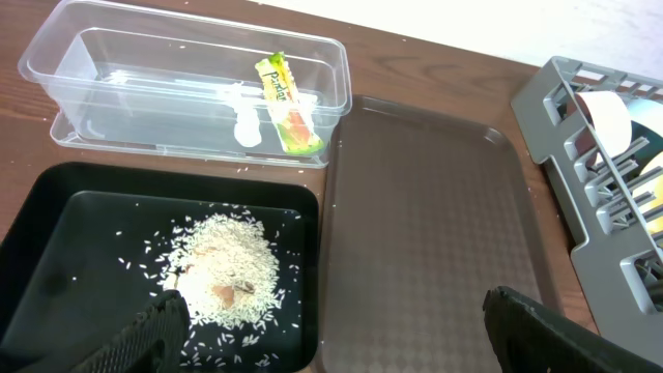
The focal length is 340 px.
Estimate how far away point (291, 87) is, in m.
0.44
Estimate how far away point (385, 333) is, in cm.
35.0
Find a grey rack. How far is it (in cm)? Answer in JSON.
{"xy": [615, 254], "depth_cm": 40.6}
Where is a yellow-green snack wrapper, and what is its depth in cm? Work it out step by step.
Pixel: (300, 140)
Edges: (264, 59), (306, 154)
Size in the image = sqrt((306 - 264)^2 + (154 - 59)^2) = 104 px
Real size ≈ 13.7 cm
Distance from the camera = focal length * real size / size in the image = 340 * 13.7 / 104 = 44.8 cm
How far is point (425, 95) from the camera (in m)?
0.58
